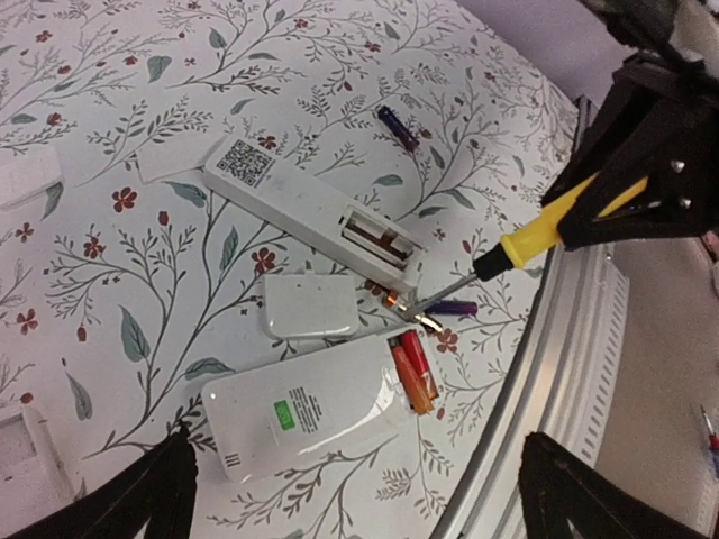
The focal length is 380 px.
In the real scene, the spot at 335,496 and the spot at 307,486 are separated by 0.7 inches, point to point.
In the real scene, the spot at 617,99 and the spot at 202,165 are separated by 9.4 inches, point to point.
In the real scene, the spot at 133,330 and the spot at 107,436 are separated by 2.3 inches, point to point.
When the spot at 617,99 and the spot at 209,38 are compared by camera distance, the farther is the spot at 209,38.
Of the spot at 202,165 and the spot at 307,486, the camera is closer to the spot at 307,486.
